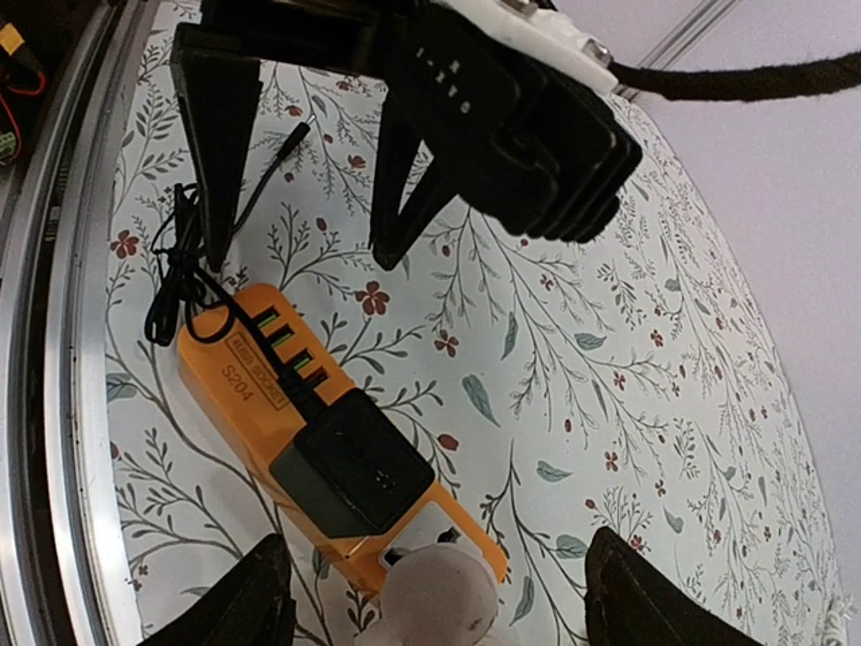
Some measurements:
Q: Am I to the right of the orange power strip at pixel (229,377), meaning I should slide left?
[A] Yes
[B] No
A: A
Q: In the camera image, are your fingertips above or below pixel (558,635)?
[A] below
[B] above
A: B
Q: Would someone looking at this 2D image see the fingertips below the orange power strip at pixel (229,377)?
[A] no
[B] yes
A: B
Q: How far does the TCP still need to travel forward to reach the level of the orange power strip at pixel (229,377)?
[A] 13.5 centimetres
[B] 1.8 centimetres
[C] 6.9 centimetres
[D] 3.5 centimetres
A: C
